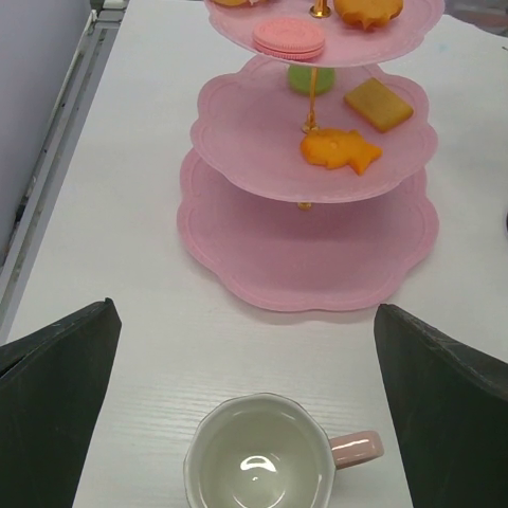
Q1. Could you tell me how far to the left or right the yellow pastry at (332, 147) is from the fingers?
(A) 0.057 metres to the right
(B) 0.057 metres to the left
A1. A

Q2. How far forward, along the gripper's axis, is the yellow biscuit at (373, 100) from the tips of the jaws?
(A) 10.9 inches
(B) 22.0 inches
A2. A

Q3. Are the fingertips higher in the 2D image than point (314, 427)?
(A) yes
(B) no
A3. A

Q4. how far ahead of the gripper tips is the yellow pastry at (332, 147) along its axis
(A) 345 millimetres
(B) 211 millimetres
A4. B

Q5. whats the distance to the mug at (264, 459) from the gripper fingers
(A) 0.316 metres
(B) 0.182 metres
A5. B

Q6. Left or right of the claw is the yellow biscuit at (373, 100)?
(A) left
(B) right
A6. B

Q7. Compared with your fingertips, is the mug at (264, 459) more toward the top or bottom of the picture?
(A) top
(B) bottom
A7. B

